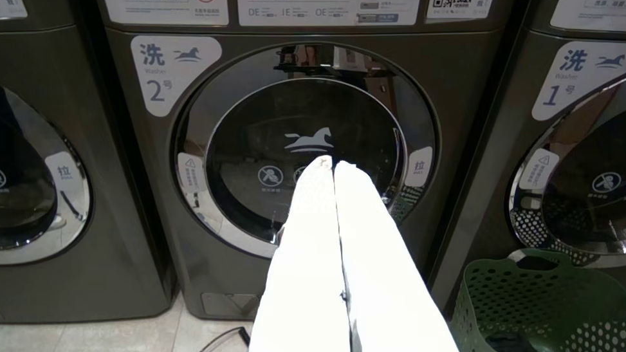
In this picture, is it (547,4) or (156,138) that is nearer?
(547,4)

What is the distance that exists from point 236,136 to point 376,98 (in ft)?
0.896

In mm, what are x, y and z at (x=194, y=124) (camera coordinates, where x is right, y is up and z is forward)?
(-223, 96, 791)

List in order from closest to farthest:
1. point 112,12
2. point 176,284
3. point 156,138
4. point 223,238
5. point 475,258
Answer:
point 112,12
point 156,138
point 223,238
point 475,258
point 176,284

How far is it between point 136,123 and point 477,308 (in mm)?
981

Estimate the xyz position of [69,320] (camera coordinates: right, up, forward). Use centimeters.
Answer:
(-70.7, -42.0, 116.5)

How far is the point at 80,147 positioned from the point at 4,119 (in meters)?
0.135

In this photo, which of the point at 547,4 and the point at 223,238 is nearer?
the point at 547,4

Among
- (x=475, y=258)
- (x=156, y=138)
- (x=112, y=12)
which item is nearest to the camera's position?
(x=112, y=12)

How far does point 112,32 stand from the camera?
67.9 cm

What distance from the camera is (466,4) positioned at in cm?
68.9

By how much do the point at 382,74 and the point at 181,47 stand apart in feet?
1.123

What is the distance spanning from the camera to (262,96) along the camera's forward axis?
2.514 feet

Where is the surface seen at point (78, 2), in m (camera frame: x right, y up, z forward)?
(-0.383, 0.282, 0.687)

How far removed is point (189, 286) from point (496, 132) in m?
0.832

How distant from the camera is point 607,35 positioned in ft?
2.320

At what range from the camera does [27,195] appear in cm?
88.5

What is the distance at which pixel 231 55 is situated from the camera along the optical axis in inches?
27.76

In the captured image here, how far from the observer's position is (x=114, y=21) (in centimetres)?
66.5

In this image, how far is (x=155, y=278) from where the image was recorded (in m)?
1.119

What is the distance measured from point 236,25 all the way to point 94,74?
11.47 inches

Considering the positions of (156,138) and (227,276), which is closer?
(156,138)

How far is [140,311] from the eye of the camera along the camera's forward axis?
1.176 meters
